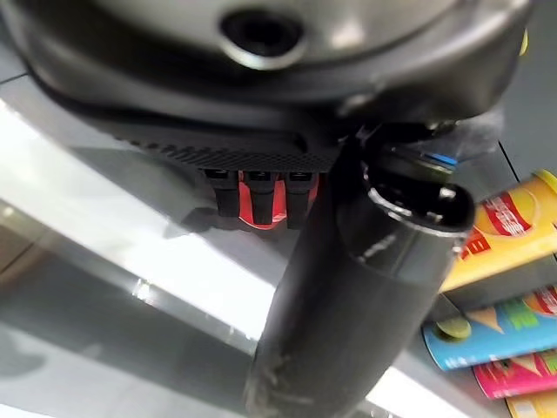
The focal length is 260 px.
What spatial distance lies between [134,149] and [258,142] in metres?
0.10

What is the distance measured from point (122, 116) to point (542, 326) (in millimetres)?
390

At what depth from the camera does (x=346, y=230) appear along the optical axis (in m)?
0.05

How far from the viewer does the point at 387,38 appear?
4.0cm

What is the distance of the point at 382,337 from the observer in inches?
2.18

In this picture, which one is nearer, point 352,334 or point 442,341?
point 352,334

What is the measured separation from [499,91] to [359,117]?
26 mm

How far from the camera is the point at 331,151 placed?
64mm

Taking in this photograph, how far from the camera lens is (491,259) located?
0.664 feet

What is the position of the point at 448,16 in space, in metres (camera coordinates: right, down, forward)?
(0.023, -0.030, 0.038)

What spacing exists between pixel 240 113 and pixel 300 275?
0.04 metres

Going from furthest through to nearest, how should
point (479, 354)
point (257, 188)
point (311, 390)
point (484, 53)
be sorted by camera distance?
point (479, 354)
point (257, 188)
point (311, 390)
point (484, 53)

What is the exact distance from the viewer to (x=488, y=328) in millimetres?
298

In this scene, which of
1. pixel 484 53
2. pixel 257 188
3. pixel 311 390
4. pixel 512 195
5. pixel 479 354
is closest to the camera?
pixel 484 53

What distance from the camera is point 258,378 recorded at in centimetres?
7.4

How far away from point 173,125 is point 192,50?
16 mm

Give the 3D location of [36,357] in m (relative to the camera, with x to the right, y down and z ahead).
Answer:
(-0.340, 0.182, 0.348)

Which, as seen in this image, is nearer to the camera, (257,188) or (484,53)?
(484,53)

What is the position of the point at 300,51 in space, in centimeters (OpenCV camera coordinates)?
(0.2, -2.7, 4.2)

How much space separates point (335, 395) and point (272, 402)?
0.02 meters

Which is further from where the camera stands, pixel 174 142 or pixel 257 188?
pixel 257 188

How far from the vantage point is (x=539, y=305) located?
0.28m

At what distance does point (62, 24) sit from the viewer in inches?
1.51
